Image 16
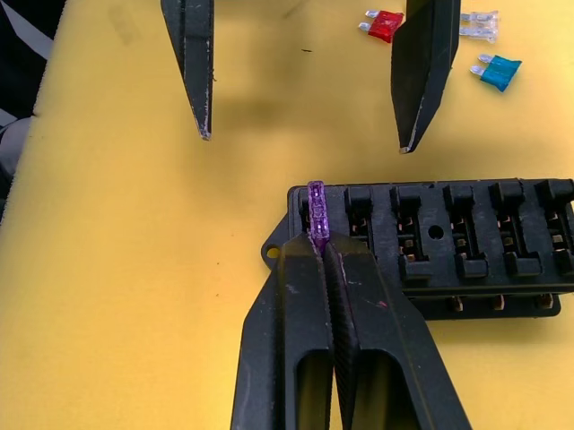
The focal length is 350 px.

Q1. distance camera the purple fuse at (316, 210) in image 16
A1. Around 10.8 cm.

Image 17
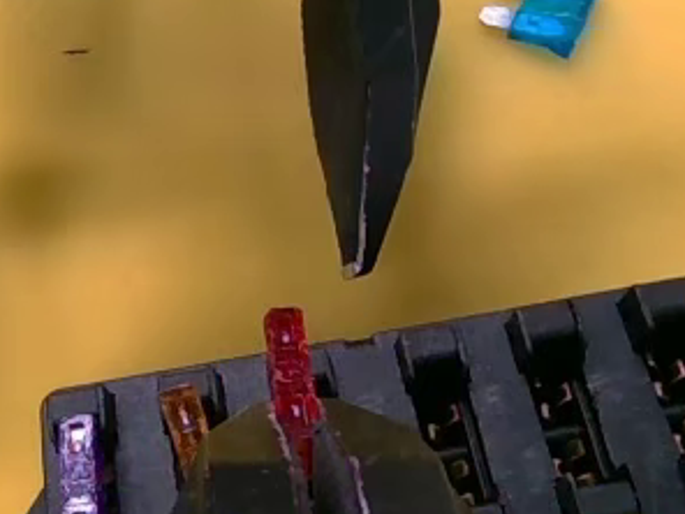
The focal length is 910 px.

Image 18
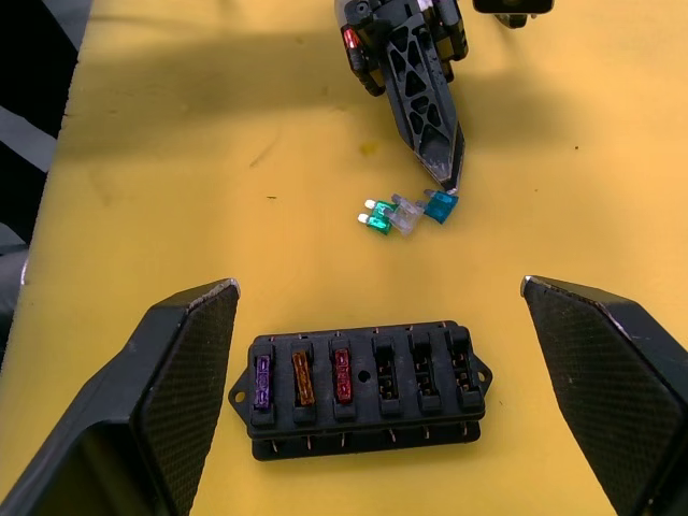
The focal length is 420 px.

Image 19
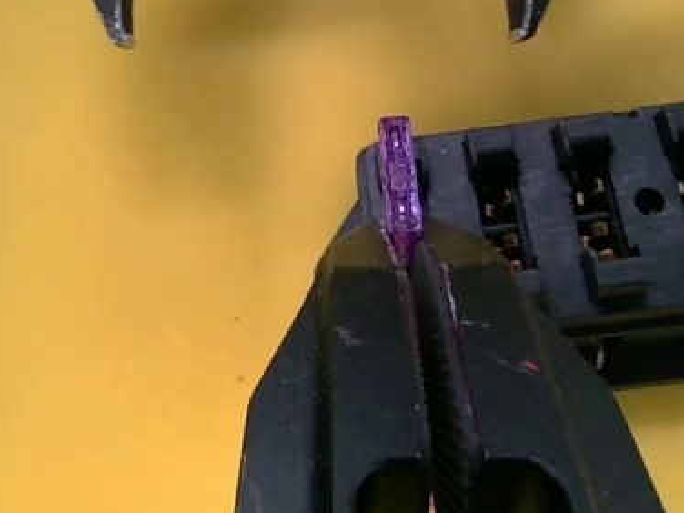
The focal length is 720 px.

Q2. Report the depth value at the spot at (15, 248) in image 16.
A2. Around 13.5 cm.

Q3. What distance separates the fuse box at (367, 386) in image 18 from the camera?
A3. Around 16.1 cm.

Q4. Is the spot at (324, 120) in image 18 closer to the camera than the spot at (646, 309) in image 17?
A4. No.

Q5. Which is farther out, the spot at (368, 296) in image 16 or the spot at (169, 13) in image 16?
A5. The spot at (169, 13) in image 16.

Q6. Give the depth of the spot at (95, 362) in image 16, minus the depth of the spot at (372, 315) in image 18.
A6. -8.1 cm.

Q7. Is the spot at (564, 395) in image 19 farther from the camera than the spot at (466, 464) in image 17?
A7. No.

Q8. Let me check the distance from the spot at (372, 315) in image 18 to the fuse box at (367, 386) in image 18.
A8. Around 4.6 cm.

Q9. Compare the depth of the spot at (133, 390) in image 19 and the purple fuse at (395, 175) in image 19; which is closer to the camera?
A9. The purple fuse at (395, 175) in image 19.

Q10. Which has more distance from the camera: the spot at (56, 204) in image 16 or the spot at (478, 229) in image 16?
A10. The spot at (56, 204) in image 16.

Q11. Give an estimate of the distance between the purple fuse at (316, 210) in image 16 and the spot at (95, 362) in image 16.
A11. Around 9.3 cm.

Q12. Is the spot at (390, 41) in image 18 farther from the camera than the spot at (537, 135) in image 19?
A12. Yes.

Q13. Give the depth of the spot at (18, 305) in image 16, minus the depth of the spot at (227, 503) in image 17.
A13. 5.6 cm.

